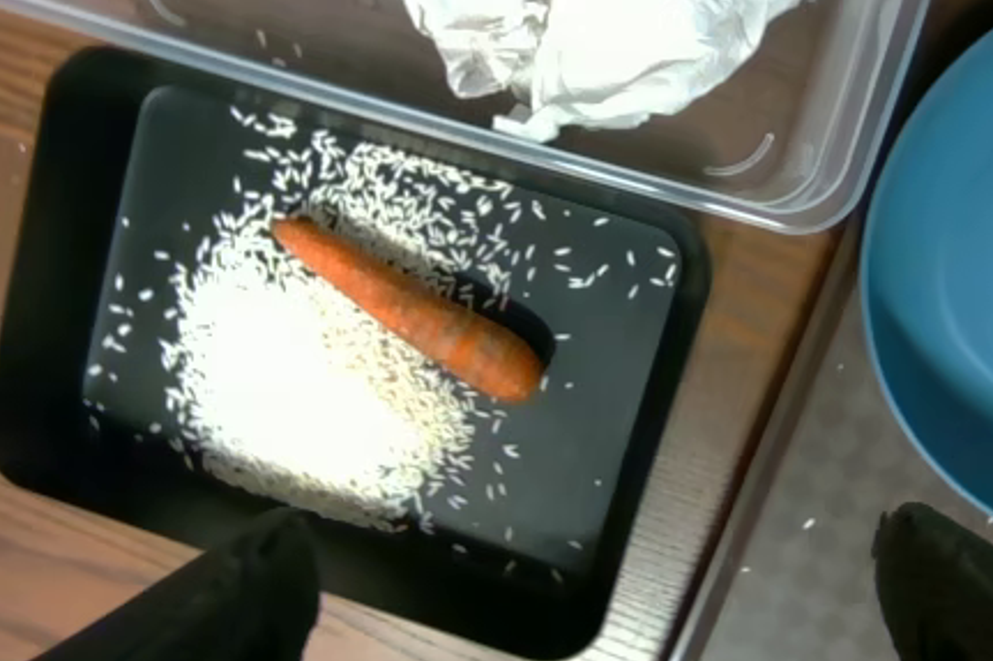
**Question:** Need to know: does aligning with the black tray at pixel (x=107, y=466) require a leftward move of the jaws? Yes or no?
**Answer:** yes

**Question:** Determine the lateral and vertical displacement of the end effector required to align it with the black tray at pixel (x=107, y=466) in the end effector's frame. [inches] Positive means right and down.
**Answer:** (-8.7, 6.1)

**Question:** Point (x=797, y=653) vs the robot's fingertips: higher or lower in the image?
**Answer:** lower

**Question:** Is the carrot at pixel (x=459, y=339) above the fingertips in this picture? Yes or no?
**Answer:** yes

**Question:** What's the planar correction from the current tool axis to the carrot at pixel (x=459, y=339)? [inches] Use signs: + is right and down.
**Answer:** (-2.1, 3.2)

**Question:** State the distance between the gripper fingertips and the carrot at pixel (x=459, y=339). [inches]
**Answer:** 8.3

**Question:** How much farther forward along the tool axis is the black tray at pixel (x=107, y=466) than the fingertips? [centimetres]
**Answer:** 19.7

